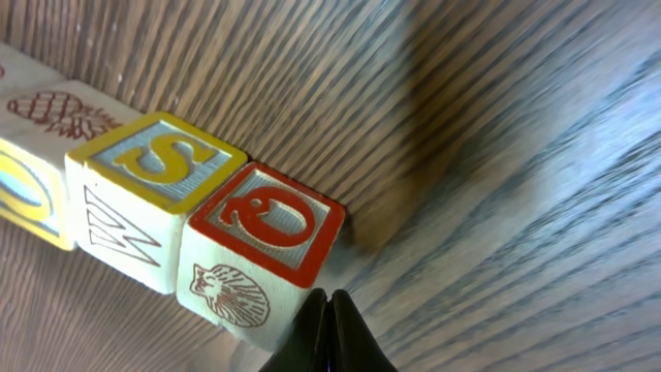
Looking at this image, is the pale block at <39, 133> placed to the right or the left of the small cube at <260, 231>?
left
Considering only the image's vertical axis, to reach the pale block at <39, 133>, which way does the small cube at <260, 231> need to move?
up
